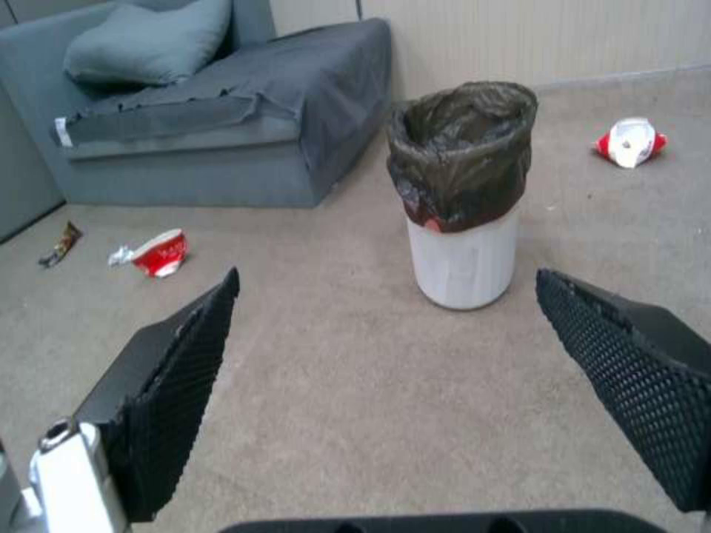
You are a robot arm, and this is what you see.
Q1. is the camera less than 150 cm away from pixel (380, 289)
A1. Yes

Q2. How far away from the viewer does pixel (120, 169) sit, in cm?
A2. Around 149.9 cm

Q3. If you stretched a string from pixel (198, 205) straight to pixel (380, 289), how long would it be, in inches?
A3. Around 35.2 in

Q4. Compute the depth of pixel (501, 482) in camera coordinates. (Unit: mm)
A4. Around 492 mm

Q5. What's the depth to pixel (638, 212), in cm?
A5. Around 82.2 cm

